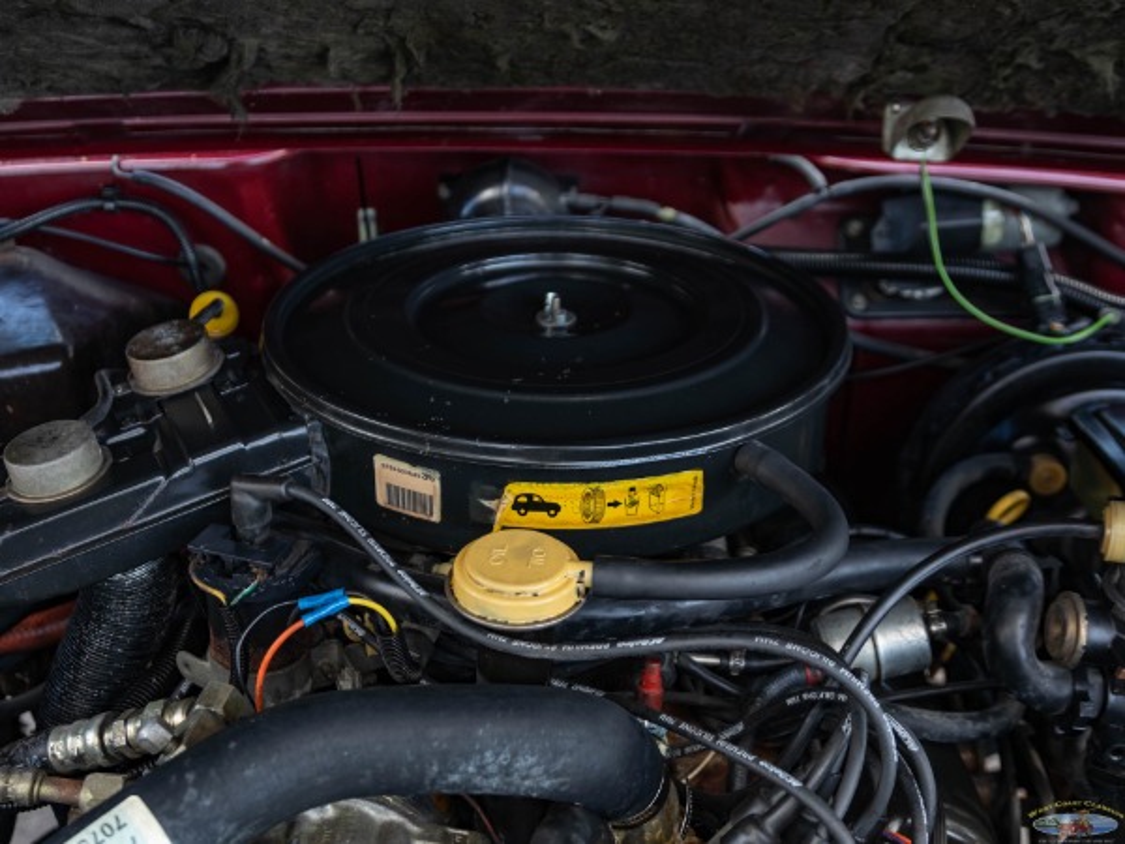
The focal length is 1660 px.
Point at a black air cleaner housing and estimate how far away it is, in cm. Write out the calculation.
Pixel: (557, 381)
Edges: (270, 376), (833, 381)
Size in pixels = √((833 − 270)² + (381 − 376)²) = 563 px
Actual size ≈ 35.5 cm
Distance = focal length × actual size / size in pixels = 1660 × 35.5 / 563 = 104.7 cm
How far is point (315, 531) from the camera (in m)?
1.017
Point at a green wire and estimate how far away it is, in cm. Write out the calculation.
Pixel: (977, 310)
Edges: (923, 201), (1067, 344)
Size in pixels = √((1067 − 923)² + (344 − 201)²) = 203 px
Actual size ≈ 14.9 cm
Distance = focal length × actual size / size in pixels = 1660 × 14.9 / 203 = 121.8 cm
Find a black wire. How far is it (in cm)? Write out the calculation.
Pixel: (947, 561)
Edges: (840, 649), (1088, 522)
Size in pixels = √((1088 − 840)² + (649 − 522)²) = 279 px
Actual size ≈ 17.1 cm
Distance = focal length × actual size / size in pixels = 1660 × 17.1 / 279 = 101.7 cm
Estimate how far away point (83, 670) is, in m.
1.044
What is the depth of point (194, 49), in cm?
118.4
